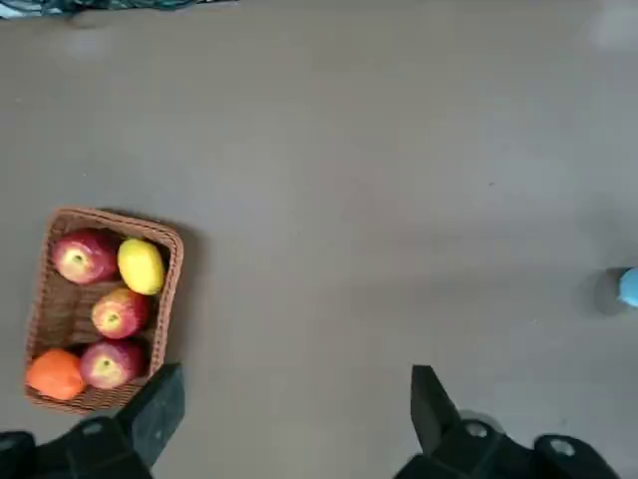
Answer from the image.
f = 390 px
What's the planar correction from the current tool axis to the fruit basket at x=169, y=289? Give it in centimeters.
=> 21 centimeters left, 6 centimeters down
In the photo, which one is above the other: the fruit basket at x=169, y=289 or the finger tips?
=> the fruit basket at x=169, y=289
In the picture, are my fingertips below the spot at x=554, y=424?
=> no
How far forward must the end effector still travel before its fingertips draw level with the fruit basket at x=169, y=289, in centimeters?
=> 38 centimeters
